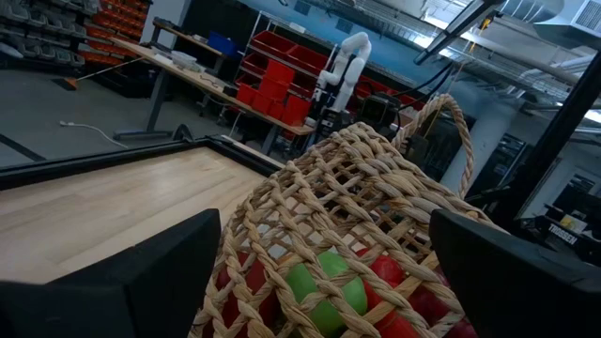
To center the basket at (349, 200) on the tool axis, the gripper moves 1.9 cm right and 2.6 cm down.
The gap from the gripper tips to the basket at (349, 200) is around 8.2 cm.
